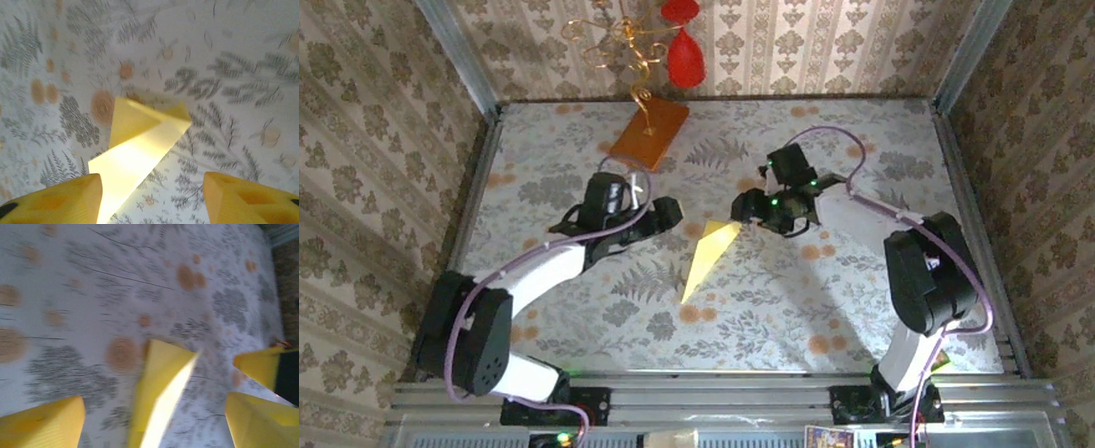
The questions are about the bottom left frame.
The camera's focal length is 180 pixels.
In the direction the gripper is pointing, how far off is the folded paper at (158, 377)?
About 9.3 cm, forward only.
